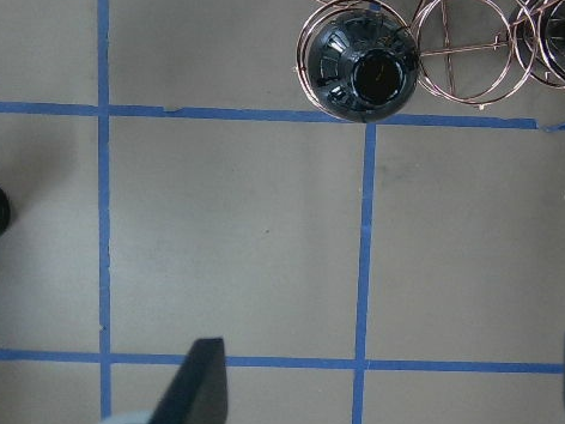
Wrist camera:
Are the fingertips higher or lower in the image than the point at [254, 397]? In the image, the fingertips appear higher than the point at [254, 397].
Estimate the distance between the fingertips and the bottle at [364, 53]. The bottle at [364, 53] is 5.3 in away.
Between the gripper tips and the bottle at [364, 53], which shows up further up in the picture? The bottle at [364, 53] is further up in the picture.
